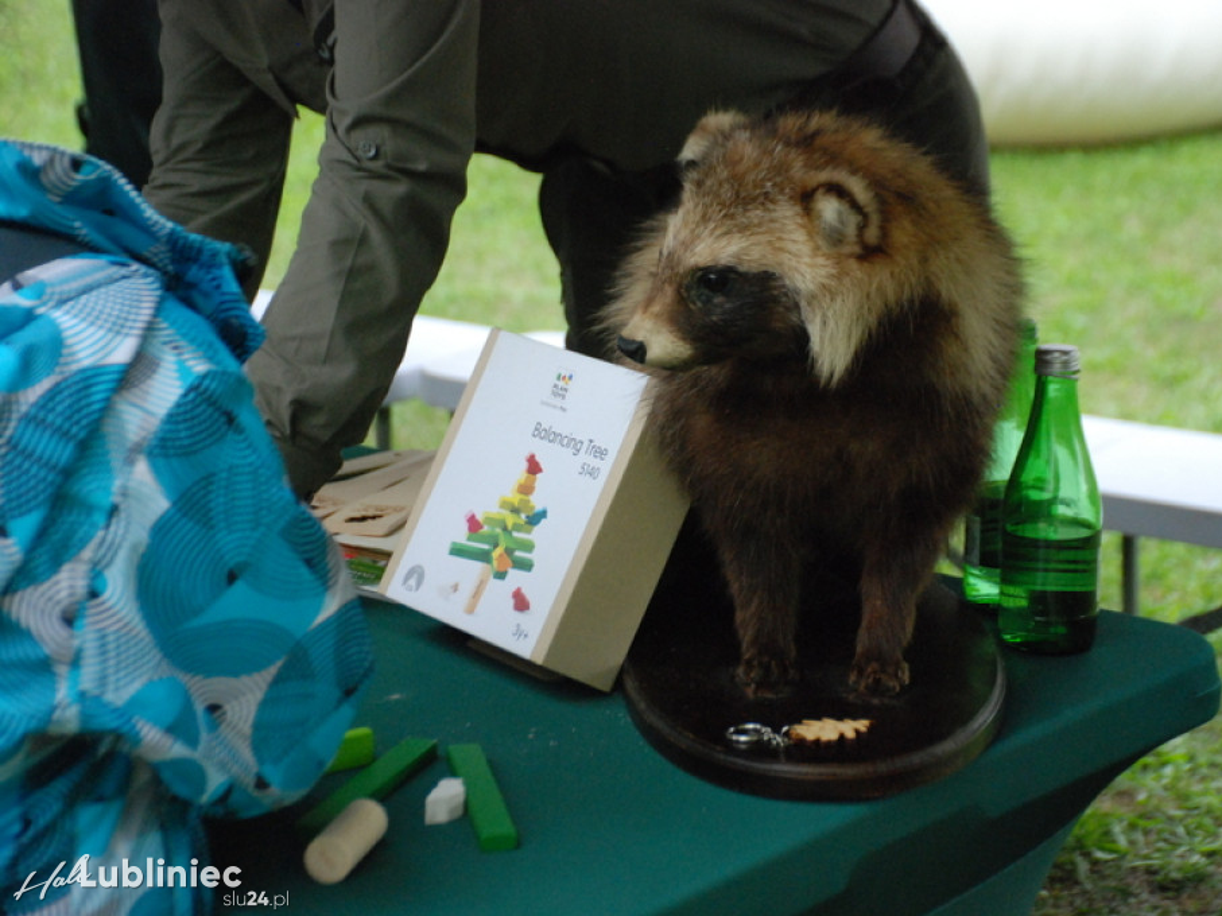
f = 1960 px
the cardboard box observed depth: 1.36 m
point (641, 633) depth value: 1.39 m
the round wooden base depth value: 1.18 m
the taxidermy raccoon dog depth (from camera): 1.17 m
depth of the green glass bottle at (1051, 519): 1.40 m
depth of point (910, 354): 1.20 m
